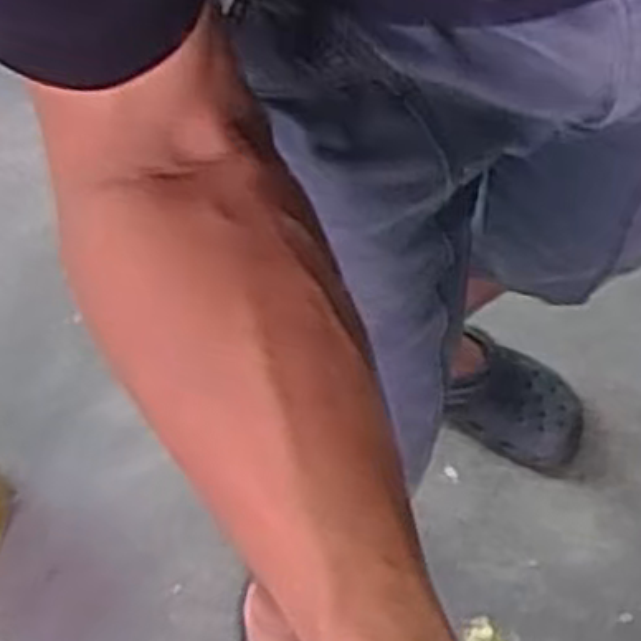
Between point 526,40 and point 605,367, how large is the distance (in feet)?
2.61

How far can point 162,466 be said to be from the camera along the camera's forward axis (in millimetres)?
1256

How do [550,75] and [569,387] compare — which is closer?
[550,75]

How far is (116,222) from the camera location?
378mm

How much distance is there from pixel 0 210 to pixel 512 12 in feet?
3.39

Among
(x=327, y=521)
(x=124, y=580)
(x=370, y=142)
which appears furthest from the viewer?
(x=124, y=580)

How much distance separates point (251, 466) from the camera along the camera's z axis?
1.184ft

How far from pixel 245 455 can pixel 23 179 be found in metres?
1.23

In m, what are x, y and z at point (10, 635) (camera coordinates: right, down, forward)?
(-0.318, 0.323, 1.167)

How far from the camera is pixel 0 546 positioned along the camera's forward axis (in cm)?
120.9

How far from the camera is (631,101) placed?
2.081 ft

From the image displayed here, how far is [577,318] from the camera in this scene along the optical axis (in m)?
1.34

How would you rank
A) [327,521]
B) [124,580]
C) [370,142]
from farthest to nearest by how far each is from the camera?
[124,580]
[370,142]
[327,521]

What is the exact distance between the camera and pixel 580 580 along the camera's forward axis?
120.9 centimetres

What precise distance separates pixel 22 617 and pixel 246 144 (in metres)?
0.91

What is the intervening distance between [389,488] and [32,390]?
39.50 inches

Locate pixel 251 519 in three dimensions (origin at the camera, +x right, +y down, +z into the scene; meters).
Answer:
(-0.021, 0.062, 0.362)

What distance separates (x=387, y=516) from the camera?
36.1 centimetres

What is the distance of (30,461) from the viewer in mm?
1262

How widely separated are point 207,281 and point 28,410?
0.97 metres

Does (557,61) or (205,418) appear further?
(557,61)

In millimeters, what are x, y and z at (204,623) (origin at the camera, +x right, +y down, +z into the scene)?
(-118, 308, 1168)
